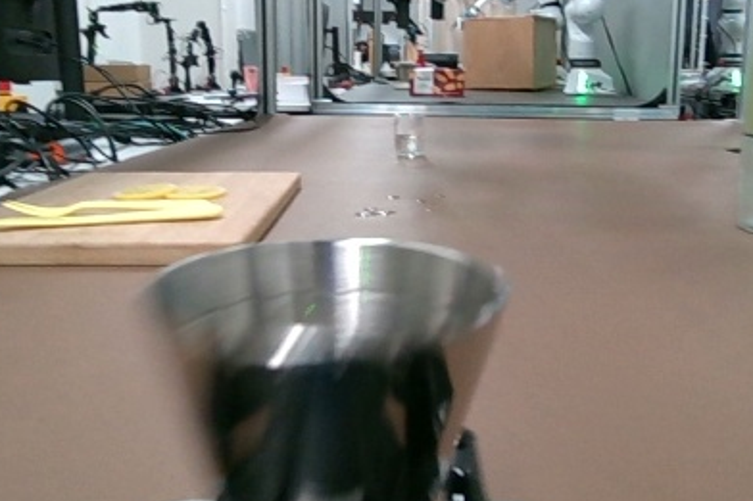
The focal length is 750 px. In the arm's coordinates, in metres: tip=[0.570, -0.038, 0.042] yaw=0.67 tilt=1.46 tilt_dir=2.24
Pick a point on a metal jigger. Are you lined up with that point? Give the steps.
Metal jigger: pixel (331, 354)
Where the gripper would land, going straight down: (362, 469)
Offset right in the picture ≈ 0.000 m
Offset up in the picture ≈ -0.053 m (as if seen from straight overhead; perspective puts the point's pixel above the landing spot)
Picture right, in the arm's axes = (cos(yaw), sin(yaw)) = (cos(0.67), sin(0.67)) = (0.784, 0.621)
Picture up, in the arm's axes = (-sin(yaw), cos(yaw)) = (-0.621, 0.784)
Move = offset right * picture right + offset up * picture up = 0.000 * (0.784, 0.621) + (-0.053) * (-0.621, 0.784) = (0.033, -0.042) m
New position = tip + move = (0.570, -0.038) + (0.033, -0.042) = (0.603, -0.080) m
Distance to move = sqrt(0.033^2 + (-0.042)^2) = 0.053 m
Lined up (within 0.02 m)? 0.053 >= 0.02, so no
